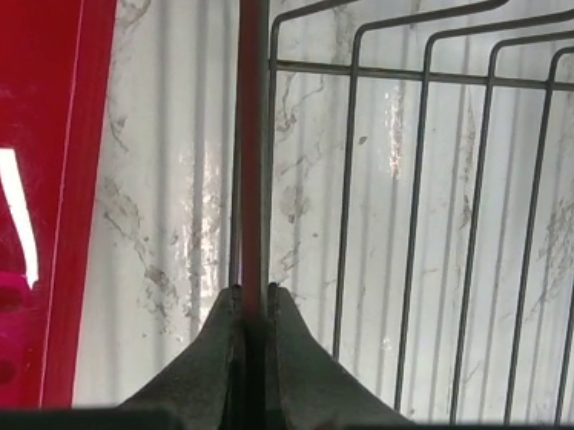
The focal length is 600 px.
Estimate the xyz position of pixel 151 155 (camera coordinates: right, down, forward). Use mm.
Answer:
(-47, -20, 208)

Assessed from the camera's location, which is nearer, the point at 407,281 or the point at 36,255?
the point at 36,255

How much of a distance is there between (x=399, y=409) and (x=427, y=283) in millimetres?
59

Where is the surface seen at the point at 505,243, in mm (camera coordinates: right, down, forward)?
(101, 13, 280)

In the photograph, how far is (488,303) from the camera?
283mm

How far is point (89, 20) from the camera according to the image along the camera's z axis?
18.8cm

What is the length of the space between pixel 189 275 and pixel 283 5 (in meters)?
0.104

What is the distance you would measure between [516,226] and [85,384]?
0.654 ft

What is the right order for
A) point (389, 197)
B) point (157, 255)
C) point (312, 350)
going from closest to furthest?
point (312, 350) → point (157, 255) → point (389, 197)

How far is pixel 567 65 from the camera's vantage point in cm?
27.7

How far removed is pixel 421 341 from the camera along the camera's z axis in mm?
271

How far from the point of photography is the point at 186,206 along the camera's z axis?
0.711ft

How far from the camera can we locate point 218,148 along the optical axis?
0.714ft

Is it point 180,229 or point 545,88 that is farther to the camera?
point 545,88

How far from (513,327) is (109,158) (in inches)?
8.08

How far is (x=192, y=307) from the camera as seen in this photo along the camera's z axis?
22.4 centimetres

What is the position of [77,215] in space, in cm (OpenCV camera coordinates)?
(-7.0, 0.0, 19.8)

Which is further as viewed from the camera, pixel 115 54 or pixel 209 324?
pixel 115 54

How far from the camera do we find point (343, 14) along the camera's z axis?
22.8 centimetres

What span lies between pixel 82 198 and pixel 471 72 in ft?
0.544

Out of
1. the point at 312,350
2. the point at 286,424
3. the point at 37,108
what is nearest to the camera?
the point at 286,424

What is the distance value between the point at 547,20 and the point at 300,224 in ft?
0.461

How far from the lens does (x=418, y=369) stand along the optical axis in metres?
0.273
